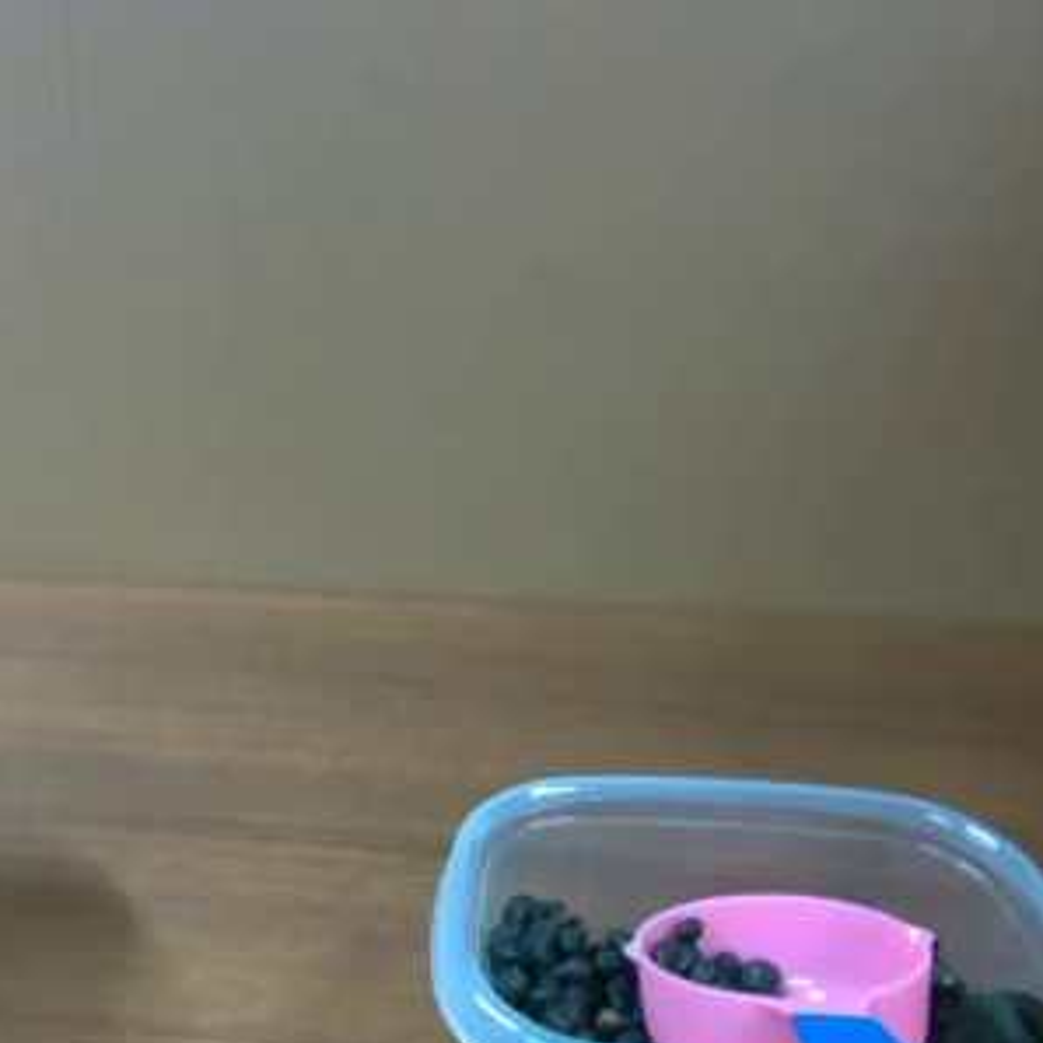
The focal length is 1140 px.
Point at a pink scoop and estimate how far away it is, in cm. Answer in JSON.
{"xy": [848, 957], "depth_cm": 31.2}
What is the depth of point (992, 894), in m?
0.309
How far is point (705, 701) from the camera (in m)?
0.536
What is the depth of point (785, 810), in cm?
33.2
